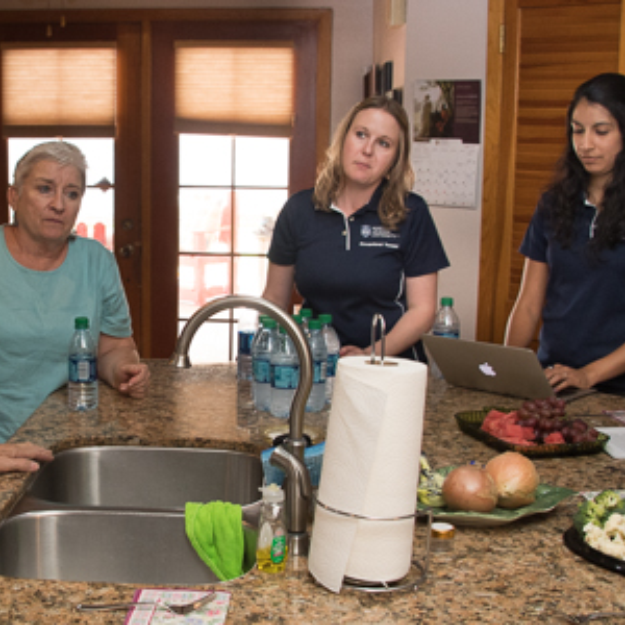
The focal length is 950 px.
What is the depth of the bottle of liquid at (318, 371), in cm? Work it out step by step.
Edges: (318, 319), (316, 412)
Real size ≈ 20.6 cm
Size in pixels = √((318 − 316)² + (412 − 319)²) = 93 px
Depth = focal length × real size ÷ size in pixels = 950 × 20.6 ÷ 93 = 210.4 cm
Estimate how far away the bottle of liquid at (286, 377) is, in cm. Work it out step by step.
Edges: (282, 326), (280, 418)
Real size ≈ 19.7 cm
Size in pixels = √((282 − 280)² + (418 − 326)²) = 92 px
Depth = focal length × real size ÷ size in pixels = 950 × 19.7 ÷ 92 = 203.4 cm
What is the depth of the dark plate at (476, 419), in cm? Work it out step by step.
Edges: (455, 414), (603, 451)
Real size ≈ 28.9 cm
Size in pixels = √((603 − 455)² + (451 − 414)²) = 153 px
Depth = focal length × real size ÷ size in pixels = 950 × 28.9 ÷ 153 = 179.4 cm
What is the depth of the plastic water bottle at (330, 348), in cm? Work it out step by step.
Edges: (322, 314), (330, 384)
Real size ≈ 16.2 cm
Size in pixels = √((330 − 322)² + (384 − 314)²) = 70 px
Depth = focal length × real size ÷ size in pixels = 950 × 16.2 ÷ 70 = 219.9 cm
